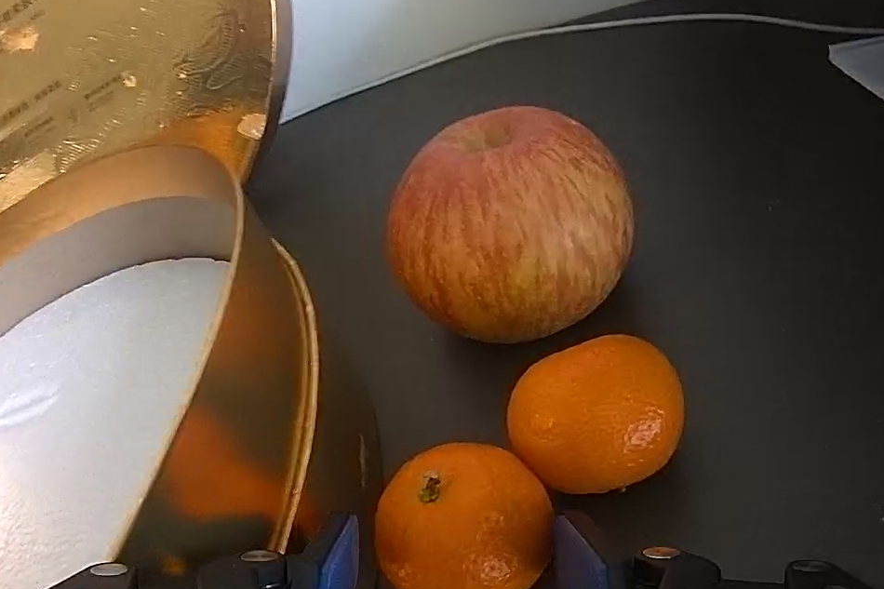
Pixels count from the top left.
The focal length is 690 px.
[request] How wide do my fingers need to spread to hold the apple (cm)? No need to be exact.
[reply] 8 cm
